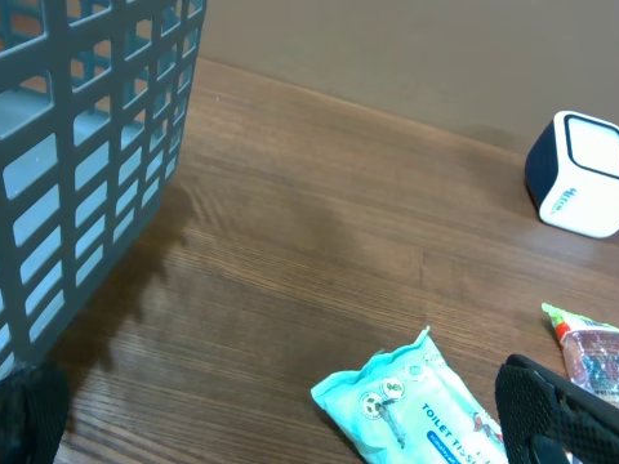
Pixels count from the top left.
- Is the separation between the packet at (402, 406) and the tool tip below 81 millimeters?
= no
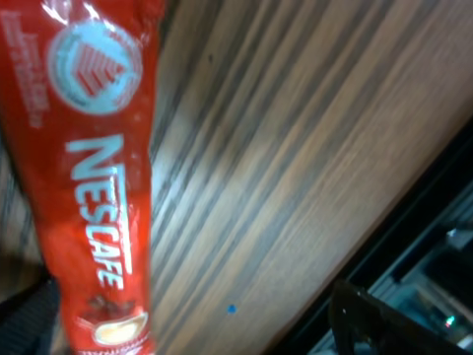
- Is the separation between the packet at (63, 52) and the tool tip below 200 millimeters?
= yes
